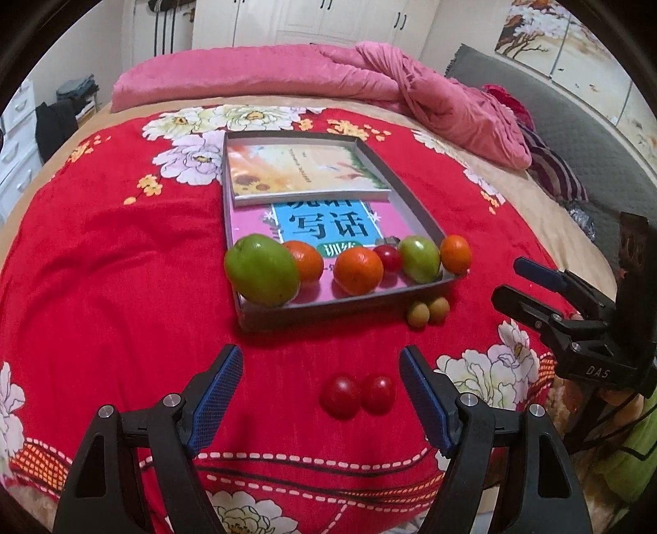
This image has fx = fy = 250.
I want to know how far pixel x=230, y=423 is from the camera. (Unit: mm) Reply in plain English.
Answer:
Pixel x=230, y=423 has a depth from the camera of 141 mm.
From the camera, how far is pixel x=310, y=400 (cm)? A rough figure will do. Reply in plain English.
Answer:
Relative to the camera, pixel x=310, y=400 sits at a depth of 16 cm.
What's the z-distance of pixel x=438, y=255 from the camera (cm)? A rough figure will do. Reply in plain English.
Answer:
The range from the camera to pixel x=438, y=255 is 23 cm.
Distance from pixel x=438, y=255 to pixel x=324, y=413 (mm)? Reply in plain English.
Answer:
As the crow flies, pixel x=324, y=413 to pixel x=438, y=255 is 174 mm.
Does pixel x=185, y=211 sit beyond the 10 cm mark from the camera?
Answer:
Yes
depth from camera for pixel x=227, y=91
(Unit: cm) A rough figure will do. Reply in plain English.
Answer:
Pixel x=227, y=91 is at a depth of 50 cm.
